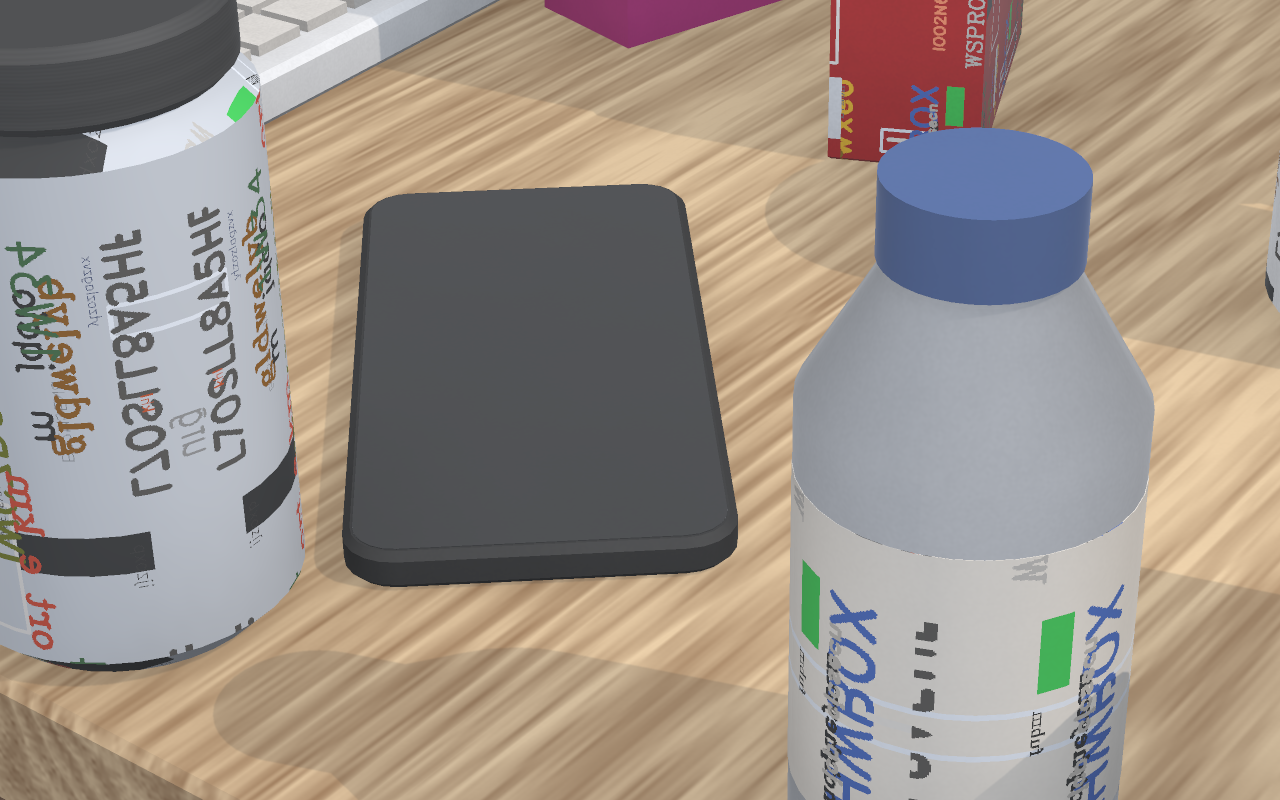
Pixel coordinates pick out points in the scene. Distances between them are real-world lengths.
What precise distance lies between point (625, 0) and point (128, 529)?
11.73 inches

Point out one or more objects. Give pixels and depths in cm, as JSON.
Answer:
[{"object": "phone", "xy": [533, 391], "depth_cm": 53.5}]

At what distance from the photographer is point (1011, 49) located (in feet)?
2.259

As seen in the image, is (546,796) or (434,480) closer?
(546,796)

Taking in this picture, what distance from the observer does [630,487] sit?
50.3 cm

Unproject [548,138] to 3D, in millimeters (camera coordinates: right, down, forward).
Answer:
(-23, -66, 660)

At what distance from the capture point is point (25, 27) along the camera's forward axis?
1.358 feet

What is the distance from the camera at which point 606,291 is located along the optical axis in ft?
1.876

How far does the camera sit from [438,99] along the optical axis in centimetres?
68.2

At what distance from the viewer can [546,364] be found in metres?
0.545

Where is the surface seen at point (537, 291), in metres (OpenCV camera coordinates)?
(-0.022, -0.024, 0.572)

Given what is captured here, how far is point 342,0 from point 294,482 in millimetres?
255

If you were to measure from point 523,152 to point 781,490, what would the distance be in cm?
16.8

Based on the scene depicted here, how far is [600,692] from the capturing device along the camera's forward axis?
18.14 inches

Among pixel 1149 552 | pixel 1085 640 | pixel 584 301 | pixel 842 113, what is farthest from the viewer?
pixel 842 113

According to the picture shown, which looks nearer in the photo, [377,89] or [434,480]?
[434,480]

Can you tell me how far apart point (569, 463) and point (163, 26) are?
0.134 meters

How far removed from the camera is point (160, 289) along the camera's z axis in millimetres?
428
